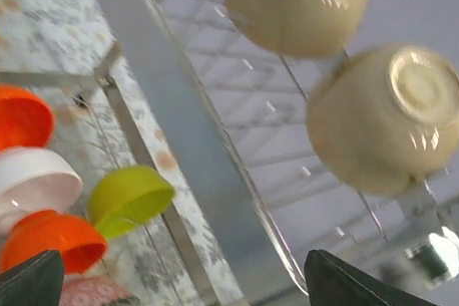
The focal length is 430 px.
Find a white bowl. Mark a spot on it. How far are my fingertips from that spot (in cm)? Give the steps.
Where the fingertips would meet: at (186, 253), depth ~ 14.9 cm
White bowl: at (26, 182), depth ~ 40.6 cm
Ahead = object depth - fingertip depth = 40.6 - 14.9 = 25.7 cm
Right of the fingertips ~ -15.4 cm
Down from the fingertips ~ -3.5 cm
Total distance = sqrt(ahead**2 + right**2 + down**2) = sqrt(25.7**2 + (-15.4)**2 + (-3.5)**2) = 30.2 cm
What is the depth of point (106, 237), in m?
0.545
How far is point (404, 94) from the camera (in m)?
0.283
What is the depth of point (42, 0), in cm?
72.5
